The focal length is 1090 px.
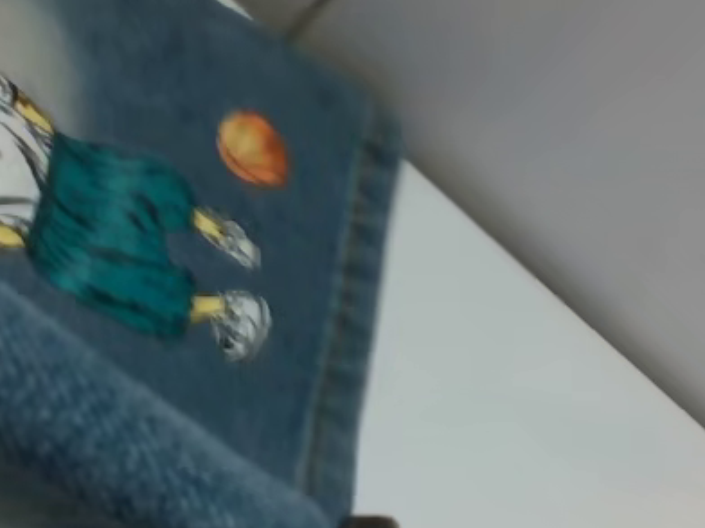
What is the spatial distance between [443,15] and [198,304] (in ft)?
0.409

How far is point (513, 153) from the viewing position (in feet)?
1.288

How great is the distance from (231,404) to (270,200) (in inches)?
2.82

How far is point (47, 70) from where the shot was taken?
12.91 inches

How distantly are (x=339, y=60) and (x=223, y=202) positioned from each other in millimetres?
83

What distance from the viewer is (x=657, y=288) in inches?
16.09

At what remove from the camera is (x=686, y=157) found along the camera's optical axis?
0.361 m

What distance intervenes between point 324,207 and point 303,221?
0.011m

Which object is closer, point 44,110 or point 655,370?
point 44,110

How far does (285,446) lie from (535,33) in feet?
0.494

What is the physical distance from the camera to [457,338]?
0.387m

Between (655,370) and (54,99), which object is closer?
(54,99)

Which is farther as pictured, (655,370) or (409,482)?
(655,370)

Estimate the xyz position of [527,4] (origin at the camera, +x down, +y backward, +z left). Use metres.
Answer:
(-0.079, -0.347, -0.053)

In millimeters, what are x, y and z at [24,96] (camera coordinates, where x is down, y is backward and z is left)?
(-49, -320, 96)

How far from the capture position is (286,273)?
349mm

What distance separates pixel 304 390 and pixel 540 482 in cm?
9.9

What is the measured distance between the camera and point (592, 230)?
1.320ft

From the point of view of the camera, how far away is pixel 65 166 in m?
0.317

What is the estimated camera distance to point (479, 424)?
37.8cm

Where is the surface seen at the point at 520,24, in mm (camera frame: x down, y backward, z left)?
(-75, -352, -52)
